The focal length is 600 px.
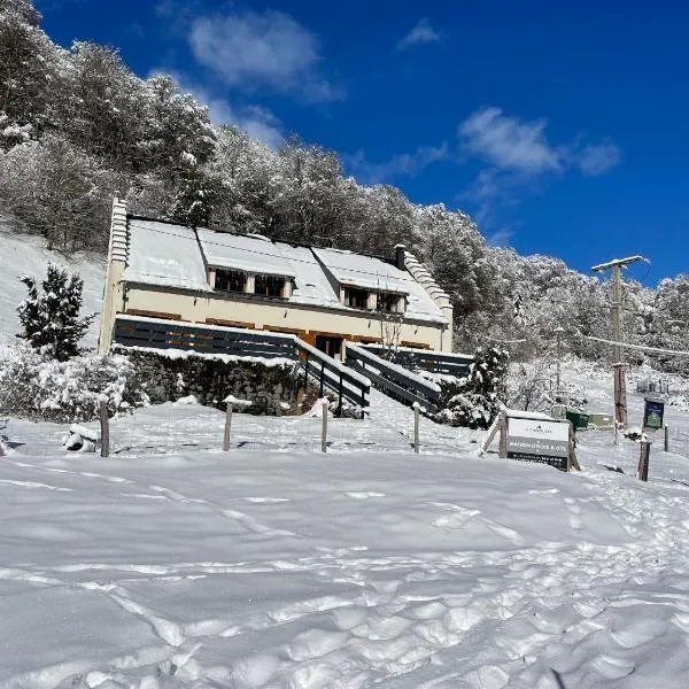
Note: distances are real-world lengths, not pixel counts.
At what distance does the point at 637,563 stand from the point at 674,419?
35.6 meters

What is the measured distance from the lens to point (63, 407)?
1582 centimetres

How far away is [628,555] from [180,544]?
19.8 feet

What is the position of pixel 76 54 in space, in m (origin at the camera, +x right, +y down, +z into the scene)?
(-23.35, -25.26, 52.06)

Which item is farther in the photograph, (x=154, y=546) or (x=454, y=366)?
(x=454, y=366)

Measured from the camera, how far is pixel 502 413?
14.6 meters

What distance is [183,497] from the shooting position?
828 centimetres

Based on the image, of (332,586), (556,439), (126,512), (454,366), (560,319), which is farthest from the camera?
(560,319)

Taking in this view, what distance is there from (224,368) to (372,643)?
52.5 feet

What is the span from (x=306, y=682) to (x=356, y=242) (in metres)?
50.6

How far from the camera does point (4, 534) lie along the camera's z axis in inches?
219

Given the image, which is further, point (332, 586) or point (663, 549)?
point (663, 549)

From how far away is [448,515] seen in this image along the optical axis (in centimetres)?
866

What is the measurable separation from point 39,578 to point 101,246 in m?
42.0

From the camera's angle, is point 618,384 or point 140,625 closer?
point 140,625

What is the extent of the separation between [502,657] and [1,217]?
1759 inches

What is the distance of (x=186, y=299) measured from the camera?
26.9 m

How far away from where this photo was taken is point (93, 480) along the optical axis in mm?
8648

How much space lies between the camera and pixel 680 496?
13.4 meters

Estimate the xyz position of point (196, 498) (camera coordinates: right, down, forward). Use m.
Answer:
(-2.05, 2.14, 8.30)

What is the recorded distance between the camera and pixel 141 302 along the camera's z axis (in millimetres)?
25891

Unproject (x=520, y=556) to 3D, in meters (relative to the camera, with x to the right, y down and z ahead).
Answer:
(2.21, 2.65, 7.49)

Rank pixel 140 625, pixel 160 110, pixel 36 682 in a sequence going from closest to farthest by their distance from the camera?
1. pixel 36 682
2. pixel 140 625
3. pixel 160 110
